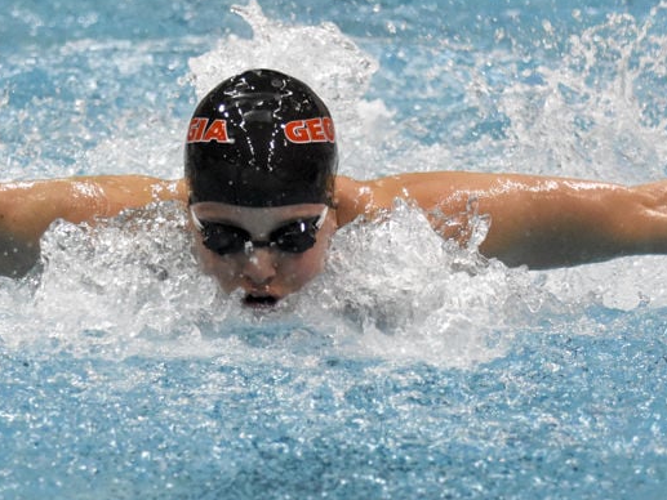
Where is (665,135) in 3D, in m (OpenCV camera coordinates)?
(0.86, -0.30, 8.17)

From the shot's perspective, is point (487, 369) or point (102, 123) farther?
point (102, 123)

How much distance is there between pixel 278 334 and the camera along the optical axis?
5.83 meters

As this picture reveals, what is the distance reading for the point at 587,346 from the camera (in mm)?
5949

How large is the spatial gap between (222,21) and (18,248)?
14.9 feet

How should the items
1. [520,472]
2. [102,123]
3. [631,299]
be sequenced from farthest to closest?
1. [102,123]
2. [631,299]
3. [520,472]

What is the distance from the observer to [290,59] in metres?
8.33

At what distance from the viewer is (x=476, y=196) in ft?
19.2

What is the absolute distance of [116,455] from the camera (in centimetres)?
520

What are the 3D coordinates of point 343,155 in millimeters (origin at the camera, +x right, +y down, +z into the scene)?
(26, -243, 8047)

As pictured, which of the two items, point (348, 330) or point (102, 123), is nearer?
point (348, 330)

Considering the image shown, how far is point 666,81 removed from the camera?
9097mm

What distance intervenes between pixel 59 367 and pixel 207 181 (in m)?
0.56

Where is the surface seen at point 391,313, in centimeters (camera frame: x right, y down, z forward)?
(11, 12, 590)

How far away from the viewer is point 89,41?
32.4ft

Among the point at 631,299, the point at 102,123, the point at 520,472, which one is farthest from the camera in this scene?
the point at 102,123

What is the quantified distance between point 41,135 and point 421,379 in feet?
9.25

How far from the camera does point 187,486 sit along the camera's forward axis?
5036 millimetres

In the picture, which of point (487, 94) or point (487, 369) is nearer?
point (487, 369)

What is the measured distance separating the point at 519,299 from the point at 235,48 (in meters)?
2.86

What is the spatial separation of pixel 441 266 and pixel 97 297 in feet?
2.14

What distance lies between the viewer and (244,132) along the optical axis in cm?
538

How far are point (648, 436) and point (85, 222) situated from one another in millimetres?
1165
